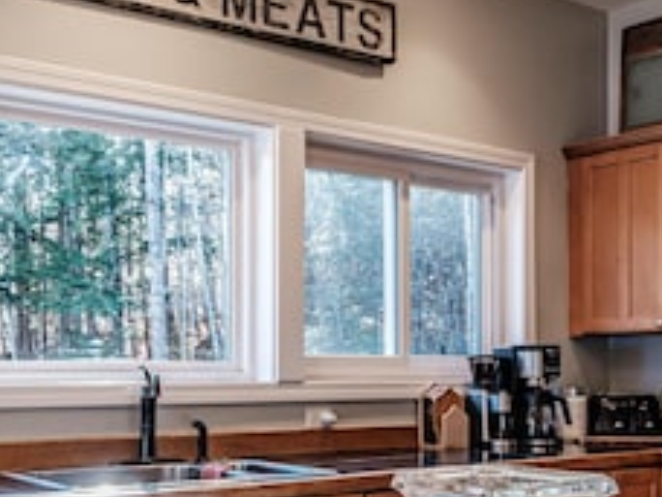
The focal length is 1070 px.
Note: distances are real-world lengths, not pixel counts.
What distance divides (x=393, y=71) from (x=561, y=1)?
1.11 metres

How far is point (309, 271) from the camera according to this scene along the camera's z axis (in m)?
4.00

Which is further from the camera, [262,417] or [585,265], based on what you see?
[585,265]

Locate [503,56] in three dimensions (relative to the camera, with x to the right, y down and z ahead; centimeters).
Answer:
(69, -76, 456)

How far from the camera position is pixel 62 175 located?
3.36 meters

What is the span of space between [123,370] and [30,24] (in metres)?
1.10

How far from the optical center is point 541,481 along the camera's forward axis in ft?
5.74

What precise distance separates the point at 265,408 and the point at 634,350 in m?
1.97

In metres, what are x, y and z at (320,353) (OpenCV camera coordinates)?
(-0.04, 0.39, 3.98)

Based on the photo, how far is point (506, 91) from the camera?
455 centimetres

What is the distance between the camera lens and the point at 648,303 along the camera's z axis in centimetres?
446

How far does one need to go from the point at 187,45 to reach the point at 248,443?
132cm

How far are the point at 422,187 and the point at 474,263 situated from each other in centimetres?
42

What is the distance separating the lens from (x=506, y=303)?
4.56 metres

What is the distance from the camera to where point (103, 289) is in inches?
135

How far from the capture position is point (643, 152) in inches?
179

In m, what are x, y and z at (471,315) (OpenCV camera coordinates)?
(0.58, 0.29, 4.56)

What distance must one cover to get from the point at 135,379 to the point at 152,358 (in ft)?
0.45

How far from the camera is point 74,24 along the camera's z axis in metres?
3.24
